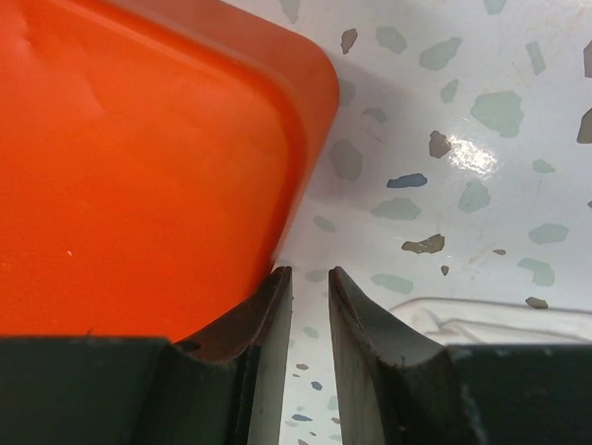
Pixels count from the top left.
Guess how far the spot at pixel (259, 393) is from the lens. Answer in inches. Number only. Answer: 2.9
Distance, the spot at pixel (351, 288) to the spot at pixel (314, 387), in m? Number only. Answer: 0.178
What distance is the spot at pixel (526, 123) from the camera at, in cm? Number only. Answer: 13.5
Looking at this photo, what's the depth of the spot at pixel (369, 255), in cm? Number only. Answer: 18.7
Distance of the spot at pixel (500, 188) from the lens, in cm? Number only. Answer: 15.1
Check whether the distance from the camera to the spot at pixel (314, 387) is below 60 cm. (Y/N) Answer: Y
